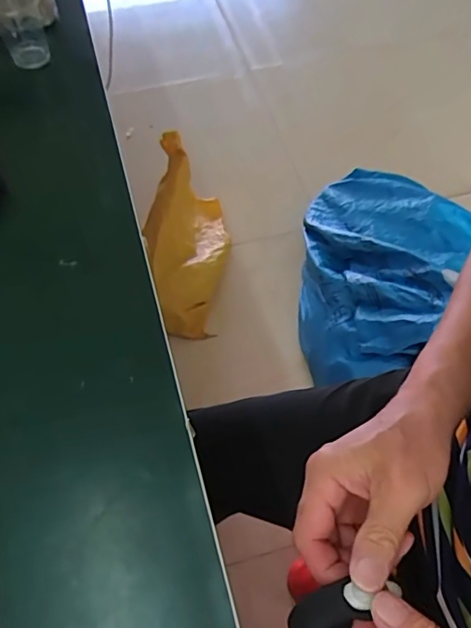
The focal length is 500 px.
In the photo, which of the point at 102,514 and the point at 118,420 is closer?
the point at 102,514

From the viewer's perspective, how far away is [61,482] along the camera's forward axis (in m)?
0.32

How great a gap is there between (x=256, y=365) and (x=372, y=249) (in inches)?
14.95

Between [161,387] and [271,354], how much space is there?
35.27 inches

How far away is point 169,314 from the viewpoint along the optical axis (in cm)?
117.2

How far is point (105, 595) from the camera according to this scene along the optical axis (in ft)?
0.90

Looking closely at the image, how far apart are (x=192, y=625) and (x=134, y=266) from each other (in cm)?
27.1

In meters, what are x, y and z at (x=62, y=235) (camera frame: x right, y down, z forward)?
(-0.149, -0.067, 0.449)

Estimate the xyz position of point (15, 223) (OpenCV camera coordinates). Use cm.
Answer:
(-18.9, -7.7, 45.1)

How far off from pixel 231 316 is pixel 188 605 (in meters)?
0.99

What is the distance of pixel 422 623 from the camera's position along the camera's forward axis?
246 mm

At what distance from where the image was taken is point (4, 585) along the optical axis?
0.28 metres

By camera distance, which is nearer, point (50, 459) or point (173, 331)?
point (50, 459)

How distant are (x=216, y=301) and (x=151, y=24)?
1.25 metres

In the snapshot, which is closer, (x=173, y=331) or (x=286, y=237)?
(x=173, y=331)

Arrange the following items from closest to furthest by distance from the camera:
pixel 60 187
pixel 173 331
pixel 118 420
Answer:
pixel 118 420, pixel 60 187, pixel 173 331

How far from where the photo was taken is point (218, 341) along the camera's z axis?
122.8cm

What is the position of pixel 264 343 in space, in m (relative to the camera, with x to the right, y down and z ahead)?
(0.073, 0.075, 1.250)

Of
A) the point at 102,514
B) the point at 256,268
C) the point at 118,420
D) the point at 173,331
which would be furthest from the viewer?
the point at 256,268

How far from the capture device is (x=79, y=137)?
0.51 metres

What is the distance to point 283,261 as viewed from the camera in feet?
4.51

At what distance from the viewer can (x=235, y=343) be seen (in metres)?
1.23

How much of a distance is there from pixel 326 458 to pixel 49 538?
0.17m
